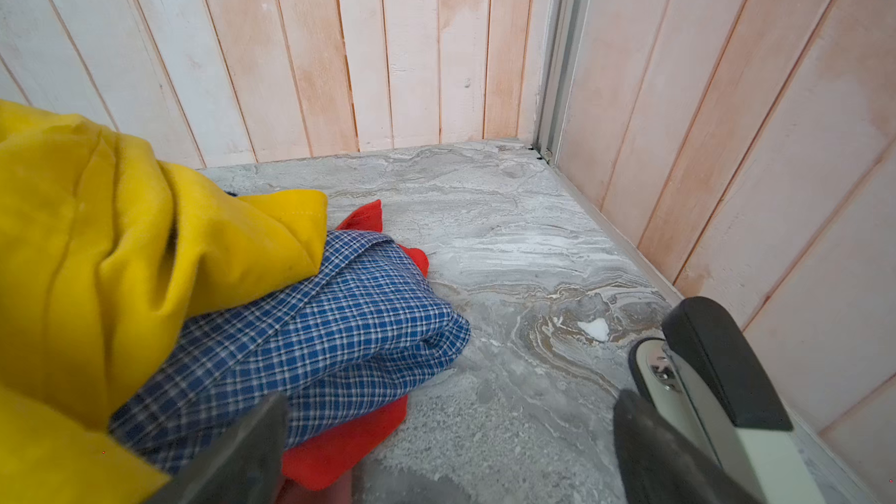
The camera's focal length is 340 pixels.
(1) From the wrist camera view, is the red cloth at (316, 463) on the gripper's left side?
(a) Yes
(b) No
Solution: a
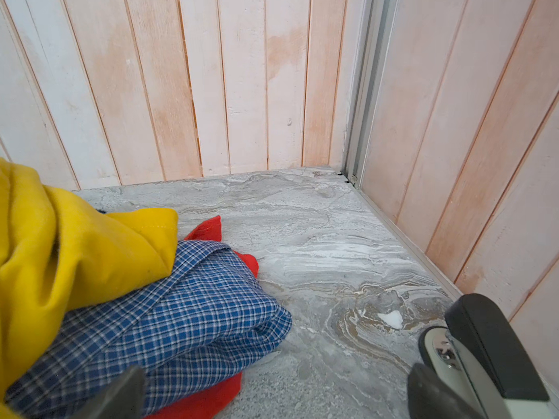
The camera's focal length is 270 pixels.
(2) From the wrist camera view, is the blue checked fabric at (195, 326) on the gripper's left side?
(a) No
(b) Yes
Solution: b
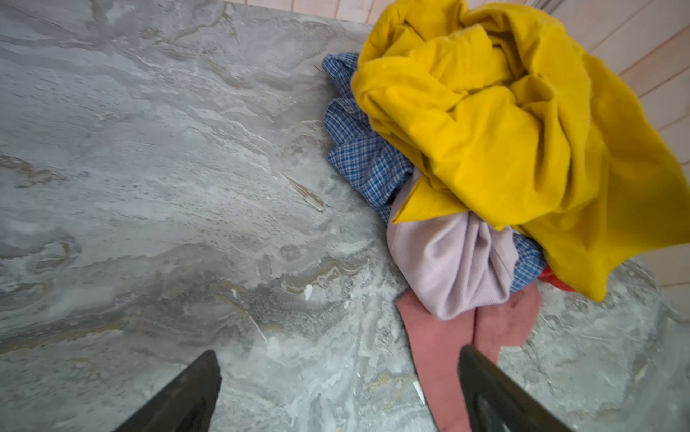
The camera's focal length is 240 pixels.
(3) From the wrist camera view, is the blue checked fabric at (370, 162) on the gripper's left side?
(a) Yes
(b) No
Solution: b
